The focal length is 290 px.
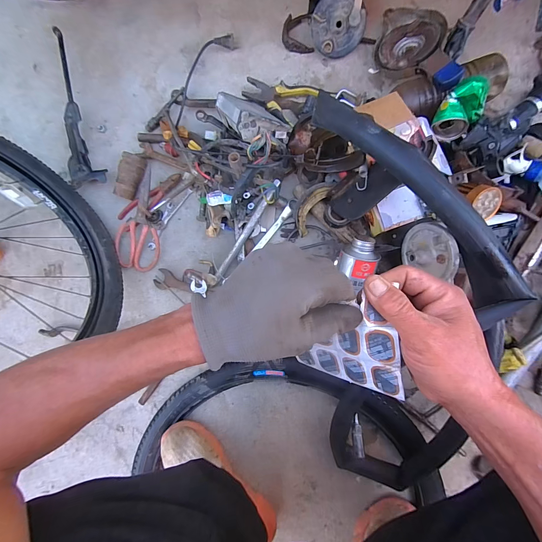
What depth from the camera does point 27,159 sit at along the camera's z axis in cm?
53.6

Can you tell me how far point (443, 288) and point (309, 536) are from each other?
0.604m

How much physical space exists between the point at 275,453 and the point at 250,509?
9.5 centimetres

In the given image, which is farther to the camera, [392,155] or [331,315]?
[392,155]

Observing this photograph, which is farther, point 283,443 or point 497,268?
point 283,443

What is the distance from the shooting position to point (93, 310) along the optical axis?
50.3 cm

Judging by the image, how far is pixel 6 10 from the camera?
24.86 inches

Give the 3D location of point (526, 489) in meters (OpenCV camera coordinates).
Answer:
(0.191, 0.164, 0.216)

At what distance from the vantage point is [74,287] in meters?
0.609

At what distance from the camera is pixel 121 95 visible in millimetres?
611

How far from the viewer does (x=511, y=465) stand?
21.6cm

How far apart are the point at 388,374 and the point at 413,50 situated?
1.890 ft

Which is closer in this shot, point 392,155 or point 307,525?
point 392,155

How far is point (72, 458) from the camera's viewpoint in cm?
59.0

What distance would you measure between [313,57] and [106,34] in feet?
1.480

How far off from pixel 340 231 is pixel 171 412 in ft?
1.543

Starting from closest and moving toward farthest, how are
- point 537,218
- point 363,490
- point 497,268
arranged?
point 497,268 < point 537,218 < point 363,490

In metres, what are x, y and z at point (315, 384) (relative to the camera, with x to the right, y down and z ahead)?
(0.082, 0.208, 0.529)

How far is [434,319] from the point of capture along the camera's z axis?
0.225 m

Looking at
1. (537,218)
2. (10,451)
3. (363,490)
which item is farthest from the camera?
(363,490)

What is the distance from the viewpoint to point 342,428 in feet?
1.631

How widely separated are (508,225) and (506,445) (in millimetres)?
354

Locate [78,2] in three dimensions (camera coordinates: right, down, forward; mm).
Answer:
(-417, -581, 623)
